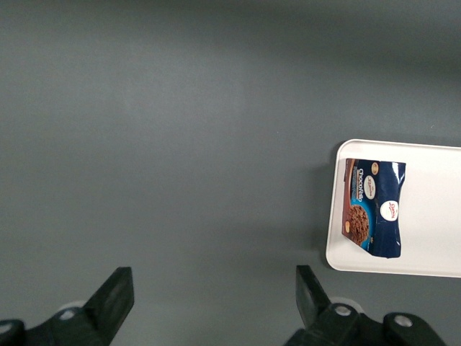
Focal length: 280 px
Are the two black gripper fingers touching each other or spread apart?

Spread apart.

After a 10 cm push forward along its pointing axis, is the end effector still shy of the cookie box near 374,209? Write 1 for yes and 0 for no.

1

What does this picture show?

A white tray holding a dark blue snack packet sits on a plain grey surface, with black gripper fingers at the bottom edge.

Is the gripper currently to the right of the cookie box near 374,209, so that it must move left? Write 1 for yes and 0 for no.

0

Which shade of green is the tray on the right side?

It's white, not green.

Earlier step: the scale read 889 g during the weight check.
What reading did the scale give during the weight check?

889 g

